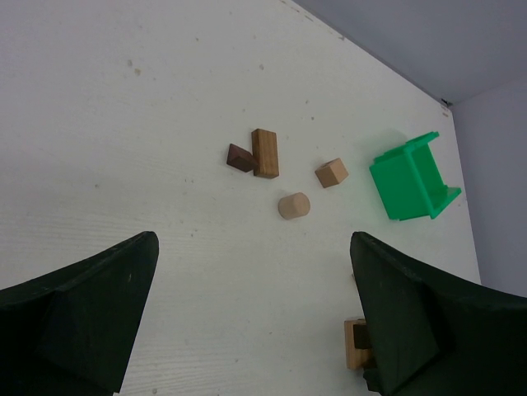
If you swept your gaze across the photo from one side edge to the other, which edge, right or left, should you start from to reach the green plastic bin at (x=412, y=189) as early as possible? right
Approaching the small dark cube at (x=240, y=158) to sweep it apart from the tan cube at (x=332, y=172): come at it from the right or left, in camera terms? right
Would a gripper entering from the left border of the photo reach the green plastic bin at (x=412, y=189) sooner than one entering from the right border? no
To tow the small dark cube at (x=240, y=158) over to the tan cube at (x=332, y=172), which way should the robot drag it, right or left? right
